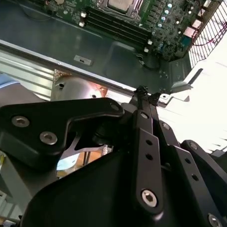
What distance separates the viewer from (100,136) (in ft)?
0.356

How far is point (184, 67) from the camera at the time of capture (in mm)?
372

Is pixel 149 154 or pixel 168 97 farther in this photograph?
pixel 168 97

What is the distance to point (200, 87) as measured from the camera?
0.524 m

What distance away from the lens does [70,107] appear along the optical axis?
0.097 meters

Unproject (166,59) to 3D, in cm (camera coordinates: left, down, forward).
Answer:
(-12.3, -12.7, 45.5)

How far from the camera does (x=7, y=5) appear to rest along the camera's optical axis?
1.319 feet

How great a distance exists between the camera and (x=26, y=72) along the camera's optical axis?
0.591 meters

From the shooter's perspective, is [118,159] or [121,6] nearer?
[118,159]

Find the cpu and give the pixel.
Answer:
(120, 2)

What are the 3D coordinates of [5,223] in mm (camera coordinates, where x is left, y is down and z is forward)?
(1601, 1643, 3004)

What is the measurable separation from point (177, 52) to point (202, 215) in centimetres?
40.1

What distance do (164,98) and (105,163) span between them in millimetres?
292

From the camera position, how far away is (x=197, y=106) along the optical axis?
1.882ft

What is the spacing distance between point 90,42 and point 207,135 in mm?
499

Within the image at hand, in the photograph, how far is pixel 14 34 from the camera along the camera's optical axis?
351mm

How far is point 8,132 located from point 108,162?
3.8 cm

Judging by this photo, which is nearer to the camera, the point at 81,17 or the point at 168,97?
the point at 168,97
